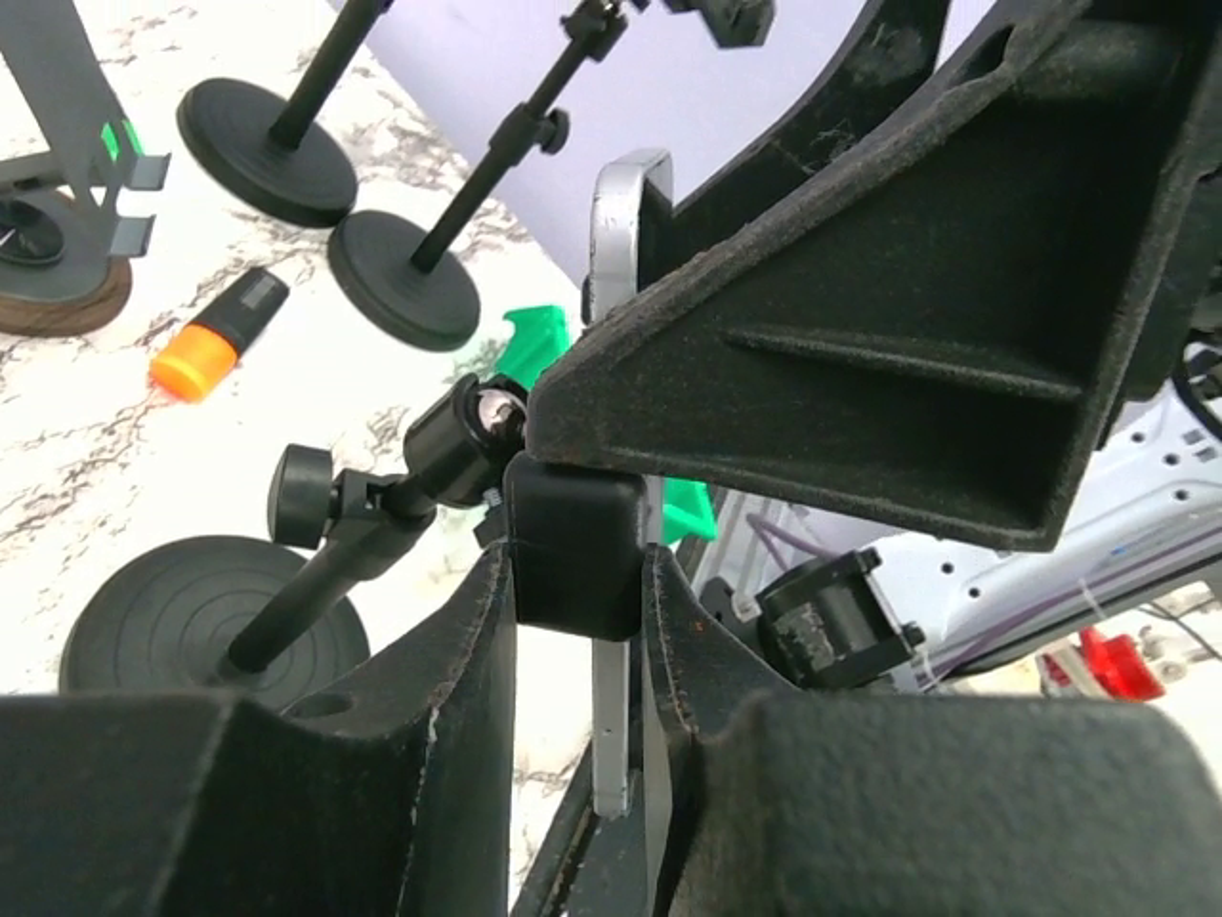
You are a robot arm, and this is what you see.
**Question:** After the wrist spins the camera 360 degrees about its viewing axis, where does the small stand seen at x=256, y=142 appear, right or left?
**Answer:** left

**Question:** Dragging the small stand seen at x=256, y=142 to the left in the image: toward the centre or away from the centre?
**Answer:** away from the centre

